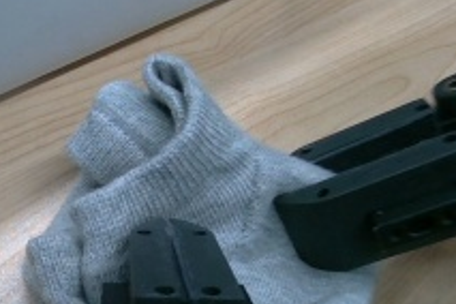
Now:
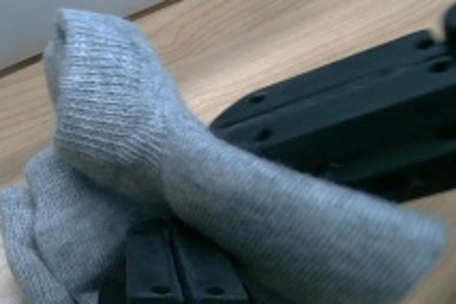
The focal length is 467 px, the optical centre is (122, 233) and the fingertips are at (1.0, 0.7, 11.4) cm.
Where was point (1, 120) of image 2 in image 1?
[57, 120]
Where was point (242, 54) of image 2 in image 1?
[285, 57]
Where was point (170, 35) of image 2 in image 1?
[213, 37]
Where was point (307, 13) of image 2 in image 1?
[344, 17]
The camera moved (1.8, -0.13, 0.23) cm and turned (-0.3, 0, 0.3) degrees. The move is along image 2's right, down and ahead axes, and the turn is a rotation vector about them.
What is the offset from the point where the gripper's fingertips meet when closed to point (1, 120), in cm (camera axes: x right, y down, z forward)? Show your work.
Same point in image 1: (57, 120)
Lens distortion: small
With the camera's turn undone = (57, 120) rotated by (0.3, 0, -0.3) degrees = (56, 118)
Shift in x = 56 - 1 = 55 px
Pixels from centre = 56 - 122 = -66 px
Depth = (focal length · move right - pixels from centre · move ahead) / shift = (467 · 1.8 - (-66) · 0.23) / 55 = (840.6 - (-15.18)) / 55 = 855.78 / 55 = 15.6 cm
Right of the camera = (x - centre x) · depth / focal length = (1 - 122) · 15.6 / 467 = -4.0 cm
Down from the camera = (y - centre y) · depth / focal length = (120 - 233) · 15.6 / 467 = -3.8 cm
Offset = (right, down, depth) - fingertips = (-4.0, -3.8, 15.6) - (1.0, 0.7, 11.4) = (-5.0, -4.5, 4.2) cm
Between the fingers? no
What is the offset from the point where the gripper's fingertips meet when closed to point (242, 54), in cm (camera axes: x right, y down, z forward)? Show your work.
Same point in image 1: (285, 57)
Lens distortion: small
With the camera's turn undone = (285, 57) rotated by (0.3, 0, -0.3) degrees = (284, 53)
Shift in x = 284 - 242 = 42 px
Pixels from centre = 284 - 122 = 162 px
Depth = (focal length · move right - pixels from centre · move ahead) / shift = (467 · 1.8 - 162 · 0.23) / 42 = (840.6 - 37.26) / 42 = 803.34 / 42 = 19.1 cm
Right of the camera = (x - centre x) · depth / focal length = (242 - 122) · 19.1 / 467 = 4.9 cm
Down from the camera = (y - centre y) · depth / focal length = (54 - 233) · 19.1 / 467 = -7.3 cm
Offset = (right, down, depth) - fingertips = (4.9, -7.3, 19.1) - (1.0, 0.7, 11.4) = (3.9, -8.0, 7.7) cm
Between the fingers? no
